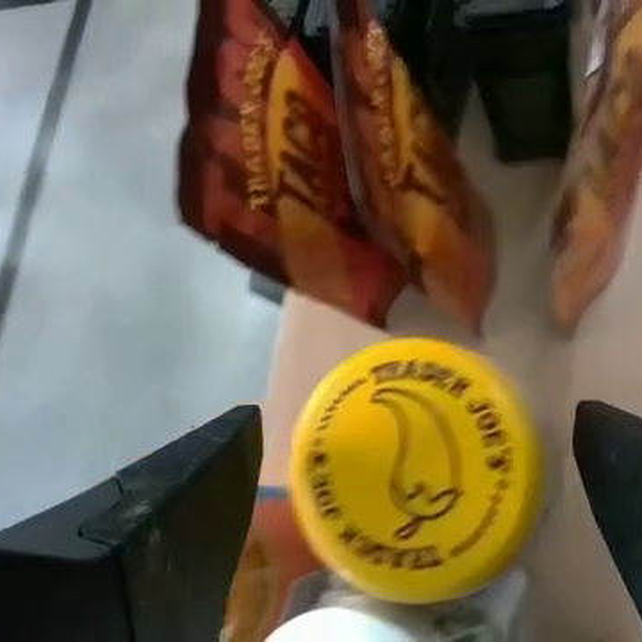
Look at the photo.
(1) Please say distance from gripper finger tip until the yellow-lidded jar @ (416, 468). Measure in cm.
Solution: The yellow-lidded jar @ (416, 468) sits 0.8 cm from the gripper's fingertips.
